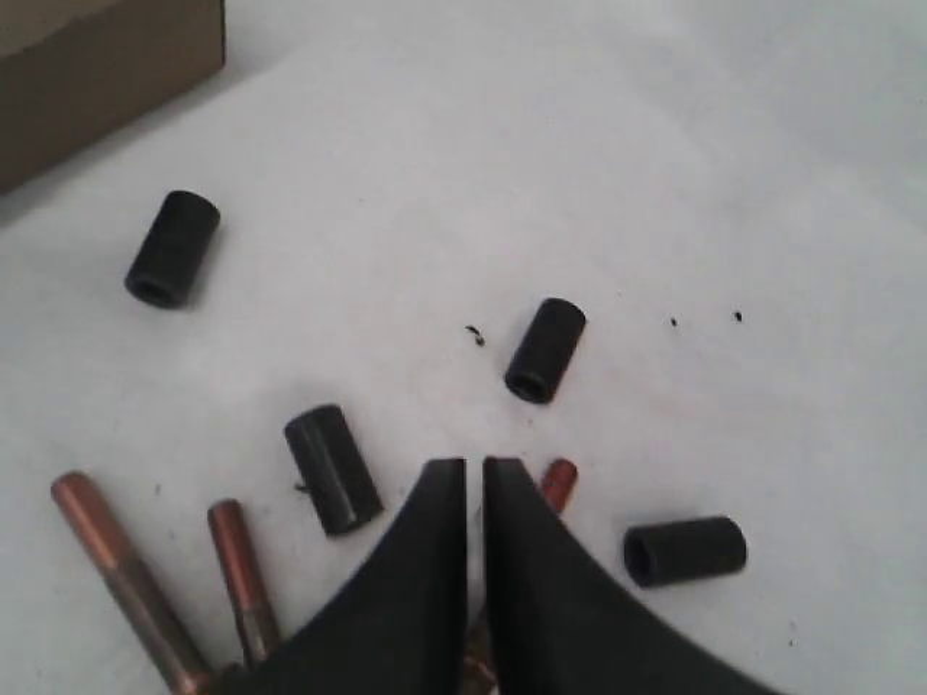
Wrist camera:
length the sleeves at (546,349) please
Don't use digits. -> four centimetres
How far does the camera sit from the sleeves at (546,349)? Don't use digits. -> twenty-three centimetres
